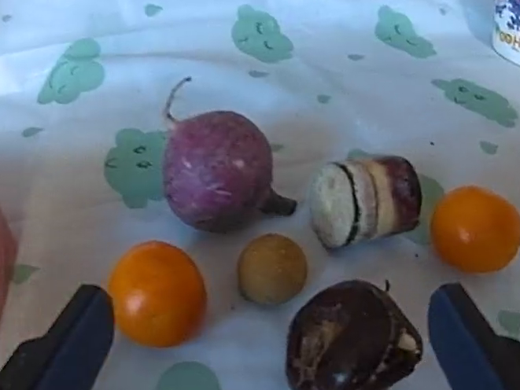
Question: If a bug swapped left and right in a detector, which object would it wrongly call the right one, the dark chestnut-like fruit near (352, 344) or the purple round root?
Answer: the purple round root

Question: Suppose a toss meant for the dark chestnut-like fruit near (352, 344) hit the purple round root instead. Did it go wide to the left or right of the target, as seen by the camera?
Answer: left

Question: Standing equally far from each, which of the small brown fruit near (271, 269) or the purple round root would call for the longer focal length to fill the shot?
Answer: the small brown fruit

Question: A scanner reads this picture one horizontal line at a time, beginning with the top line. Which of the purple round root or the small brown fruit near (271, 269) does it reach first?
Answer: the purple round root

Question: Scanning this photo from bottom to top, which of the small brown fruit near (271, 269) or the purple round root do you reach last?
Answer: the purple round root

